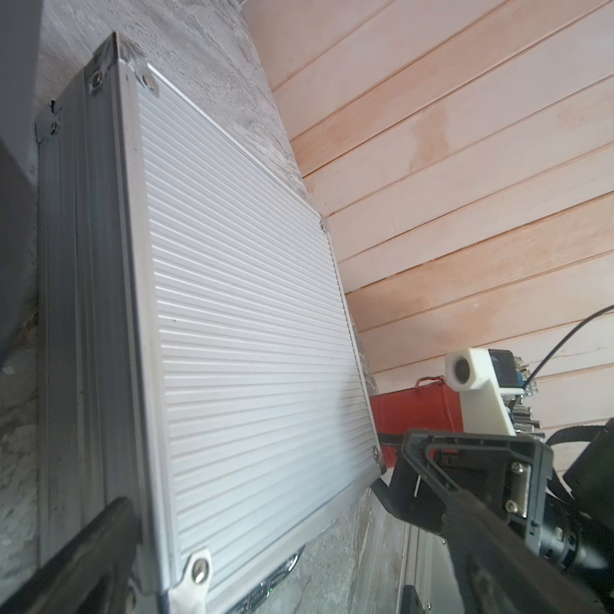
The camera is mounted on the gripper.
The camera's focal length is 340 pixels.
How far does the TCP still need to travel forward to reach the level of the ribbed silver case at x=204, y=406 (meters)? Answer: 0.03
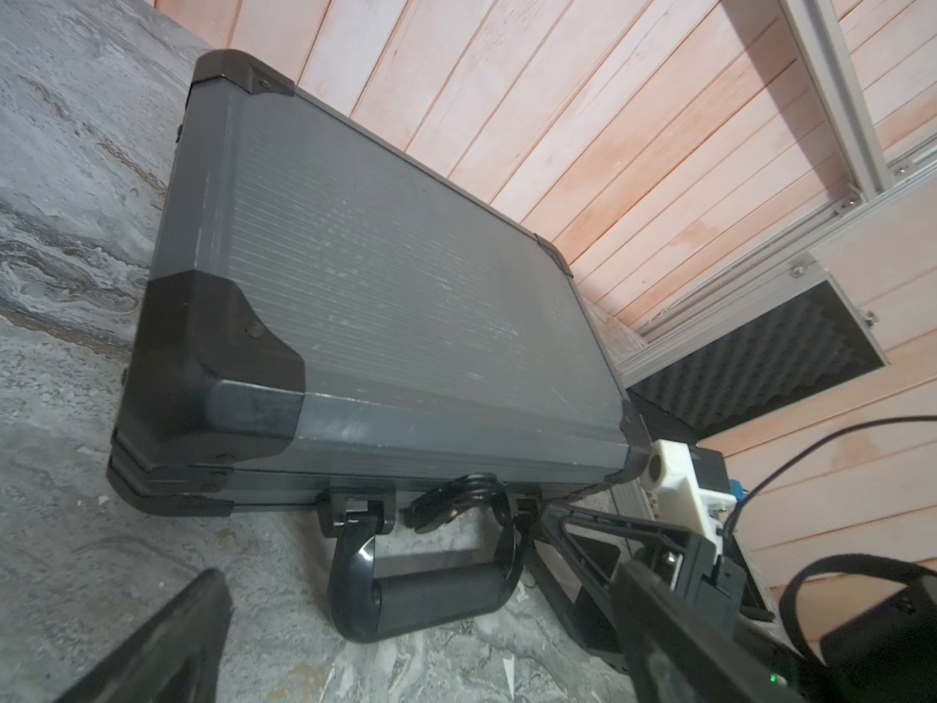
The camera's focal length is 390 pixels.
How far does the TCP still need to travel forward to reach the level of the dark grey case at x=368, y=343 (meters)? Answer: 0.08
